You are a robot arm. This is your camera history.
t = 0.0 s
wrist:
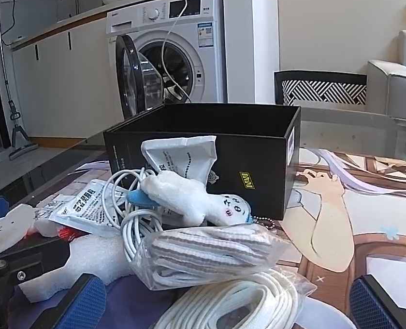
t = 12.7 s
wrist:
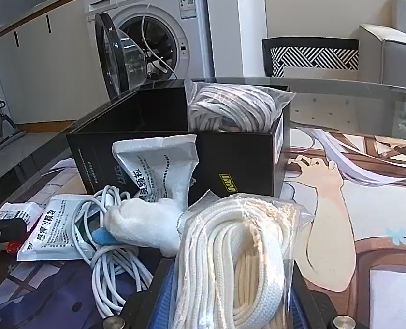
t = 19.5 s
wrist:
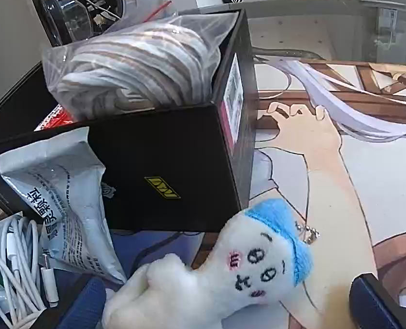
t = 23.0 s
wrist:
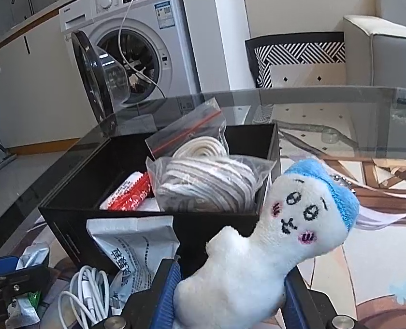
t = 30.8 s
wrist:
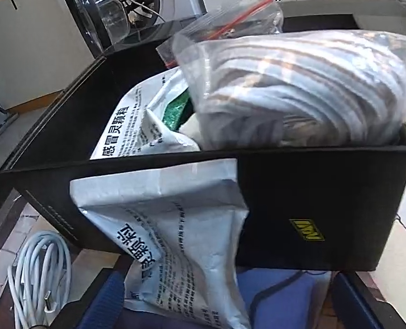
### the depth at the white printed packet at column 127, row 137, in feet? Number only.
0.5

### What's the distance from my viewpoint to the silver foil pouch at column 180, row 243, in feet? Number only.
0.3

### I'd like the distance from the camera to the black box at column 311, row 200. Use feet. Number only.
0.3

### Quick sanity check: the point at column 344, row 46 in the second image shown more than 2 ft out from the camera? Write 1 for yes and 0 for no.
1

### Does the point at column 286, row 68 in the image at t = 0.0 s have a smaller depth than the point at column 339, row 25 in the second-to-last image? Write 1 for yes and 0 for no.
0

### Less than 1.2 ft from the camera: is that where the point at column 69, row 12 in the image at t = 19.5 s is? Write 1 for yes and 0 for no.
0

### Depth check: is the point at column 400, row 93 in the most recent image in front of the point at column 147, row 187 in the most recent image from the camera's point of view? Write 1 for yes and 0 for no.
1

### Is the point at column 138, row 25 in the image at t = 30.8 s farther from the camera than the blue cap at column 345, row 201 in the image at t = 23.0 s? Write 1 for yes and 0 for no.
1

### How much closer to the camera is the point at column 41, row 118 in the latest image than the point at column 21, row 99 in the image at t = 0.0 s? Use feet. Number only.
6.3

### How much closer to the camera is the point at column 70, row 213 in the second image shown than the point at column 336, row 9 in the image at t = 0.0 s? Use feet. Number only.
3.8

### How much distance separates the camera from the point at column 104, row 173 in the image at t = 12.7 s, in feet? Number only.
0.8

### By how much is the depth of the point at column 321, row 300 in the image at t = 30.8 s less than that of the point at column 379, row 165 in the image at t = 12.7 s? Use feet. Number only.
0.5

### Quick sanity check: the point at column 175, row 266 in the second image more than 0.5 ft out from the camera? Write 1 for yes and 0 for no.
0

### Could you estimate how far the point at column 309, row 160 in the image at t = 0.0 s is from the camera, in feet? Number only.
1.2

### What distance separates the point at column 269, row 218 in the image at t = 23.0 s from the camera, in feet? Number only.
0.3

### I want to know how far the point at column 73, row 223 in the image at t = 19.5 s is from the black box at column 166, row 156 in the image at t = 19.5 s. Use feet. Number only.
0.2

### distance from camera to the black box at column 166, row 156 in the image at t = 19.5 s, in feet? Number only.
0.4

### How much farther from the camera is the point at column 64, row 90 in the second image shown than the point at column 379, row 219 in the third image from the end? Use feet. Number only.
5.2

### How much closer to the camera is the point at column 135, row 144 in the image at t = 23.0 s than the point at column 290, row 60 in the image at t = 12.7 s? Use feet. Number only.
4.2

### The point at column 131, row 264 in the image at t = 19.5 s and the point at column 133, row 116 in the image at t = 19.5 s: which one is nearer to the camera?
point at column 133, row 116 in the image at t = 19.5 s

